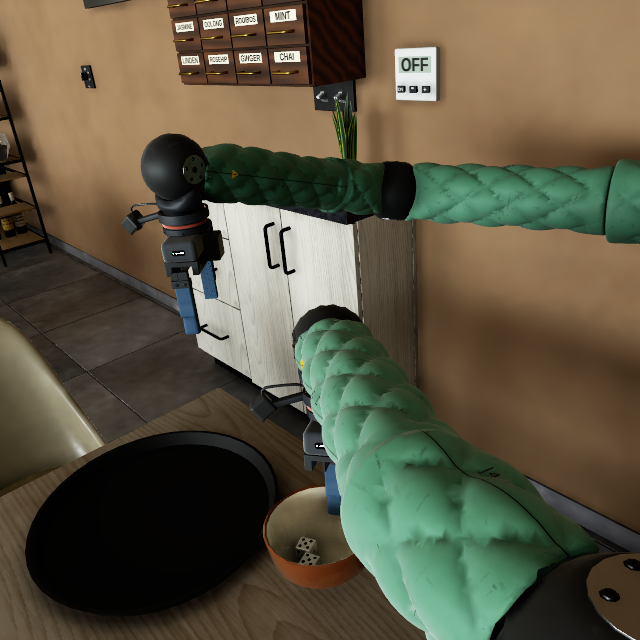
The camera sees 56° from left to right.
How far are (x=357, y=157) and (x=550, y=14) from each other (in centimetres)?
71.2

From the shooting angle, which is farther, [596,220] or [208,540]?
[596,220]

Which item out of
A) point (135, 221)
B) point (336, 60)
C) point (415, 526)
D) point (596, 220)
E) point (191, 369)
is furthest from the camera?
point (191, 369)

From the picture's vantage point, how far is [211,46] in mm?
1882

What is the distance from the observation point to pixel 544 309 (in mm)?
1569

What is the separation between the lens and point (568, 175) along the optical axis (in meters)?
0.993

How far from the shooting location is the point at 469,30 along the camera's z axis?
56.96 inches

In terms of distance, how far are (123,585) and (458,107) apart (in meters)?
1.322

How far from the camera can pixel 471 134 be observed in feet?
5.069

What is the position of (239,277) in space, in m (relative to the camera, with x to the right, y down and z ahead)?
(-0.290, -0.153, 2.175)

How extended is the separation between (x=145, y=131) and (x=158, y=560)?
247.0 centimetres

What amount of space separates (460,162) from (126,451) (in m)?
1.115

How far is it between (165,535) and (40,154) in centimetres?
396.1

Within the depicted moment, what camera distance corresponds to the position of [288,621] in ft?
2.332

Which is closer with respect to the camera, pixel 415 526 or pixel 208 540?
pixel 415 526

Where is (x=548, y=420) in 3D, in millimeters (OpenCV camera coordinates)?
(640, 282, 1689)

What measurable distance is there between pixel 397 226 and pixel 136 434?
988 mm

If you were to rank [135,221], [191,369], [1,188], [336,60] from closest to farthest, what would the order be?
1. [135,221]
2. [336,60]
3. [191,369]
4. [1,188]

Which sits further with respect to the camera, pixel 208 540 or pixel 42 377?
pixel 42 377

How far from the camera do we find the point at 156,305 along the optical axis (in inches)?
134.02

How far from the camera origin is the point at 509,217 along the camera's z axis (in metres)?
1.038

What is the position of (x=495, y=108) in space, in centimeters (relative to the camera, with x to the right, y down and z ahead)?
(42.8, -51.5, 146.9)

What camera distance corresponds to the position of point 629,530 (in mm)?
1608
